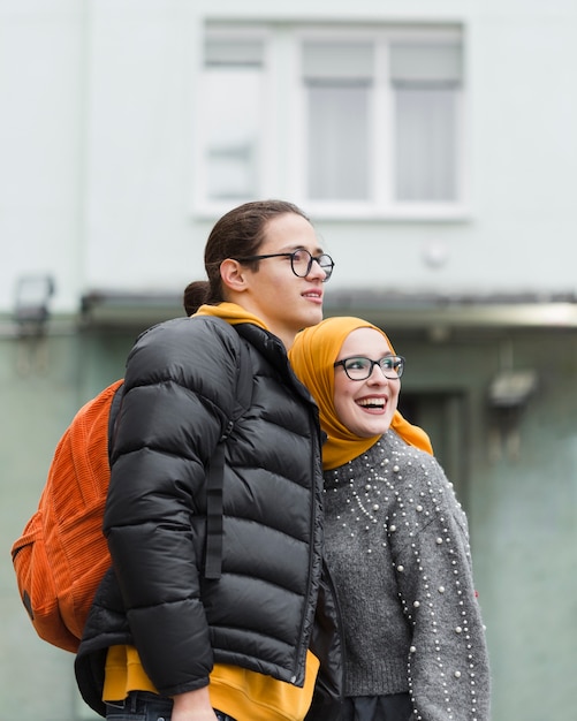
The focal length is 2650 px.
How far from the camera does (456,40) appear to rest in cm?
2297

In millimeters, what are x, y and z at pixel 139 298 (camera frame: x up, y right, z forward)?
(477, -1150, 20547)

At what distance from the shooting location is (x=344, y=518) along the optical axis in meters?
7.05

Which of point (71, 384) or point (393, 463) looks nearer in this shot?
point (393, 463)

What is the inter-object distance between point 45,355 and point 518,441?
4123mm

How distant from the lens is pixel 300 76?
2303cm

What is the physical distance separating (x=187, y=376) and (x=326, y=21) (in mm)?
16869

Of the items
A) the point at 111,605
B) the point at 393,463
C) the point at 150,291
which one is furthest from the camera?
the point at 150,291

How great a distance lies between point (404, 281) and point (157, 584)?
54.2 ft

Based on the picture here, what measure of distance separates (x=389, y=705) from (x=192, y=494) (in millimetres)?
1248

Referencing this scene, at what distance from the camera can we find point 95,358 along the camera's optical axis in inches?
885

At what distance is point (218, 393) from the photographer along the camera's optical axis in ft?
19.8

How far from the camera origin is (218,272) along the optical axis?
277 inches

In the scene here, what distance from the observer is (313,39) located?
22953mm

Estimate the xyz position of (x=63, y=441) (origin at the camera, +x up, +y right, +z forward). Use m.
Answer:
(-0.20, -0.54, 6.39)

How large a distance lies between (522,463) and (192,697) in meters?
17.2

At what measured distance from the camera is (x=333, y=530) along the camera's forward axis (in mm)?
7055

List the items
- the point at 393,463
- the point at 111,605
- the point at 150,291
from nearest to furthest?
the point at 111,605 < the point at 393,463 < the point at 150,291

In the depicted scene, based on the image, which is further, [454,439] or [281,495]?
[454,439]

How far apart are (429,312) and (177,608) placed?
1541 cm

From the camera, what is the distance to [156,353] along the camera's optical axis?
6.02 meters

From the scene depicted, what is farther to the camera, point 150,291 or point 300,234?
point 150,291

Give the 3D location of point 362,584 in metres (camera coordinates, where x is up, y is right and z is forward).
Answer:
(-0.58, 0.19, 6.91)
